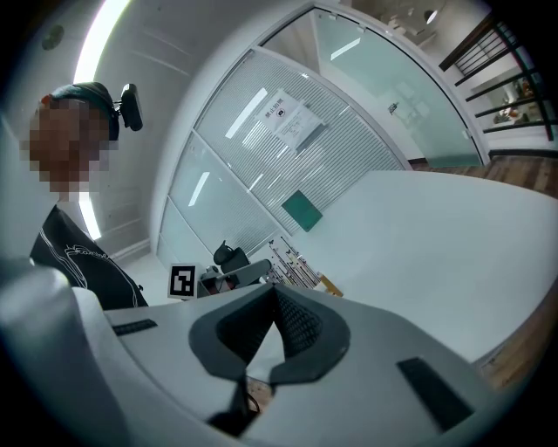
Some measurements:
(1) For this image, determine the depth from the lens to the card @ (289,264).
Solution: 0.26 m
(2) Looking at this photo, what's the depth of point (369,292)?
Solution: 0.19 m
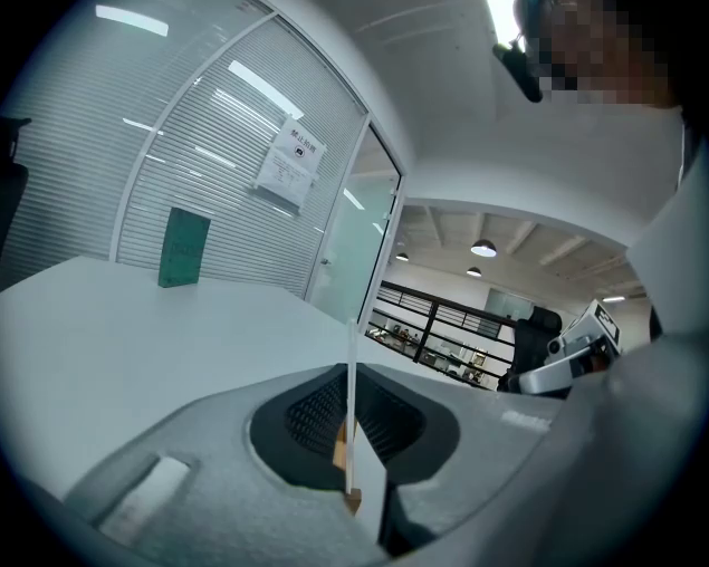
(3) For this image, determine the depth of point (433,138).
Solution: 1.85 m
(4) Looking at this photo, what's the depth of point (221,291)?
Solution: 0.54 m
